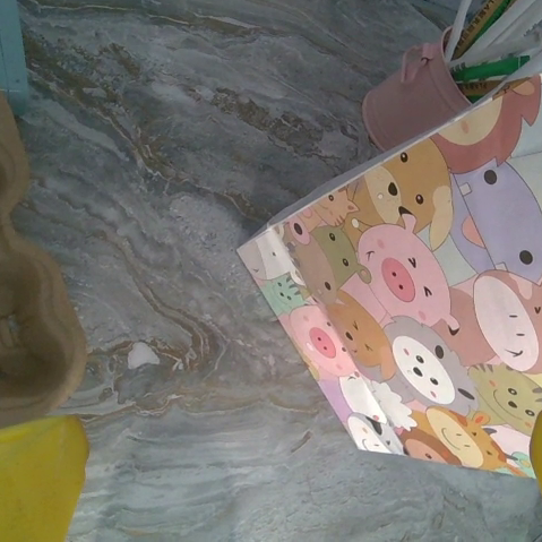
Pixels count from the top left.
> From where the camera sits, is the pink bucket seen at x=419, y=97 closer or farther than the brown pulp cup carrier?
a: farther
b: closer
a
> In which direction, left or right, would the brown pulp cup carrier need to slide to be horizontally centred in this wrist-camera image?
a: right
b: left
a
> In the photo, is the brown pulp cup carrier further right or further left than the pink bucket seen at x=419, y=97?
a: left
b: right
a
